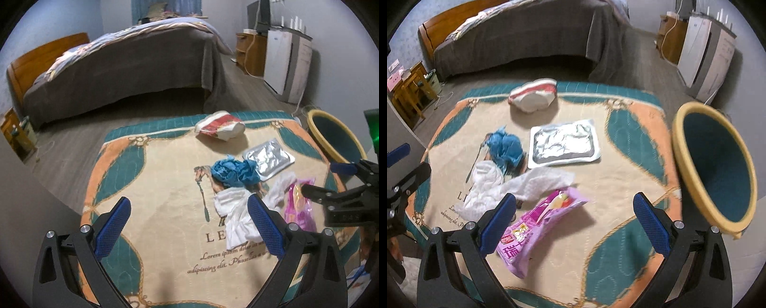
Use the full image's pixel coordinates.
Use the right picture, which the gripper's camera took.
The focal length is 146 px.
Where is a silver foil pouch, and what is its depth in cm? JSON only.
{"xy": [563, 147], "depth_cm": 18.9}
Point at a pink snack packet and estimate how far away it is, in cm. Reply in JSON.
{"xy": [534, 232], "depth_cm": 12.5}
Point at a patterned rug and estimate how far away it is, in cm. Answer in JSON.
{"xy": [624, 178], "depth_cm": 16.7}
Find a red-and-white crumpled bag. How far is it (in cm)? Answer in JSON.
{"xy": [534, 97], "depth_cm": 20.6}
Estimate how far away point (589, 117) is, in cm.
22.5
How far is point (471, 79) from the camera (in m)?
0.895
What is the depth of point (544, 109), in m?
0.244
